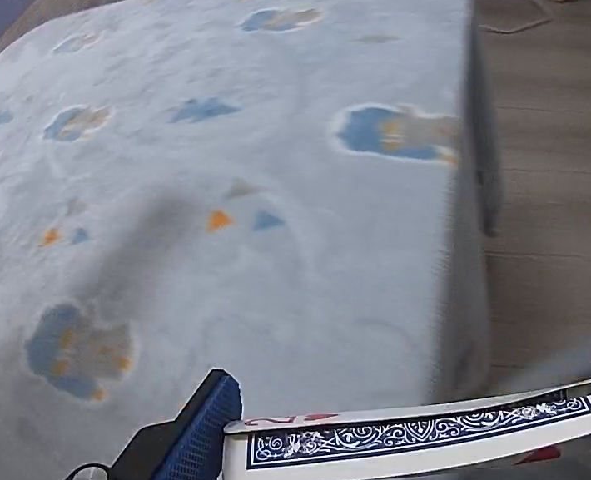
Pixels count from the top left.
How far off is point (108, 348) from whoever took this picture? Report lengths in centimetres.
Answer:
25.2
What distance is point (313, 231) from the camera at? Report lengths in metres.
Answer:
0.268
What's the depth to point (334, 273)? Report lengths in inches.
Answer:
9.7
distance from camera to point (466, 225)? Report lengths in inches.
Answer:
11.6
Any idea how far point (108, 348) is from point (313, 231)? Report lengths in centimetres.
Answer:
12.5
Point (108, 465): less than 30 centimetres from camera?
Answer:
yep
